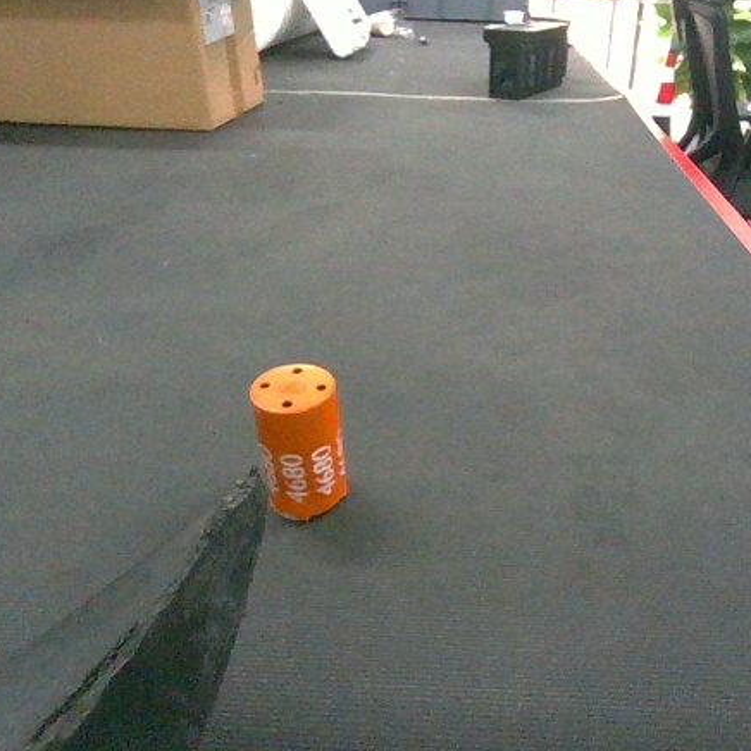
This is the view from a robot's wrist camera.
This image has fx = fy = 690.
Prompt: Tell me the width of the orange cap at (x=297, y=443) in the real world. Report lengths in m. Reply in plain English.
Response: That'd be about 0.042 meters.

Prompt: Roughly how long would you say the orange cap at (x=297, y=443) is in m? Reply in plain English.
Response: About 0.088 meters, I think.

Prompt: How far does the camera sit from the orange cap at (x=297, y=443) in m? Reply in plain English.
Response: I'd estimate 0.360 meters.

